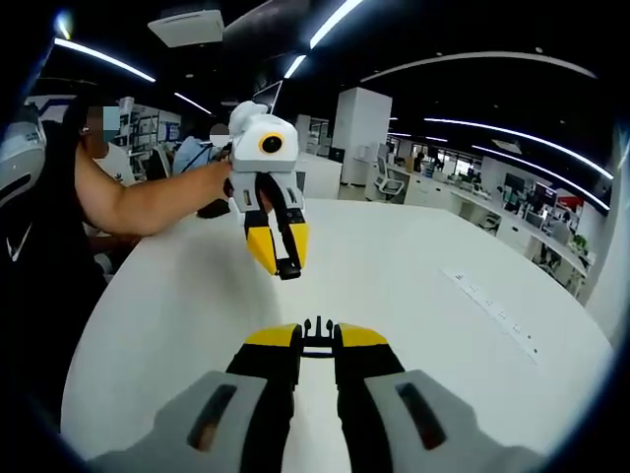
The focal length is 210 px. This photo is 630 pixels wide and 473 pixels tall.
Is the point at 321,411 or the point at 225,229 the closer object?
the point at 321,411

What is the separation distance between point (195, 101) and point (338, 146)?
465.8 cm

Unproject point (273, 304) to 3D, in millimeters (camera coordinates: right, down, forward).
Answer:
(-50, 83, 240)

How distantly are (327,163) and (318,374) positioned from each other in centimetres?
209.3

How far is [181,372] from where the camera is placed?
129 millimetres

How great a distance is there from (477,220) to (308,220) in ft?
10.268

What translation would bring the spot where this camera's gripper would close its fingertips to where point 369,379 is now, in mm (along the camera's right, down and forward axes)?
(7, -7, -72)

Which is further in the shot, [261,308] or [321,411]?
[261,308]

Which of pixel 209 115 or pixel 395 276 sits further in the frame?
pixel 209 115

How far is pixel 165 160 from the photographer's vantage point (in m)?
1.236

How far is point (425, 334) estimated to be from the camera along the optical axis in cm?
20.9

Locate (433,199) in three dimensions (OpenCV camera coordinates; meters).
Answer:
(1.547, -0.462, 2.356)

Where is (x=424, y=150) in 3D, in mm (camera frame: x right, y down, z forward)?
(2966, -2278, 4688)

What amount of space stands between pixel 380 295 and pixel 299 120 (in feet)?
19.619

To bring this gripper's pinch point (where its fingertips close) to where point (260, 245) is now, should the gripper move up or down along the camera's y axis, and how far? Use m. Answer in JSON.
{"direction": "up", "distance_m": 0.046}

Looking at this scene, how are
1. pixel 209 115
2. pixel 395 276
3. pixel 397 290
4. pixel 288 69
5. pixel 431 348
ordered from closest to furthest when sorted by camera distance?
1. pixel 431 348
2. pixel 397 290
3. pixel 395 276
4. pixel 288 69
5. pixel 209 115

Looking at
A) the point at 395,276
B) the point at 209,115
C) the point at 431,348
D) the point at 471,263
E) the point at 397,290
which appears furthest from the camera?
the point at 209,115

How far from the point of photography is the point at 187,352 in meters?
0.152

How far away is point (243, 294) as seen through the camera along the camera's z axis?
246mm

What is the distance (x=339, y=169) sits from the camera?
2117mm

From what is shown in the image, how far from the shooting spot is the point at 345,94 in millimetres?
4377

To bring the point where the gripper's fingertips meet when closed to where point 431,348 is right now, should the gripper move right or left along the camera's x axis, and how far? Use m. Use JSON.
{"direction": "right", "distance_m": 0.126}

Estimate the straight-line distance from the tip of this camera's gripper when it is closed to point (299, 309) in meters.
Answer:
0.117

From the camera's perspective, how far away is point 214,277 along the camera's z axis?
0.869 ft

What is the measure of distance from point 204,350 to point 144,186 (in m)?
0.321

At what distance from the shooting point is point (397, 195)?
3.210 meters

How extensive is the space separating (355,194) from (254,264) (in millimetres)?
3954
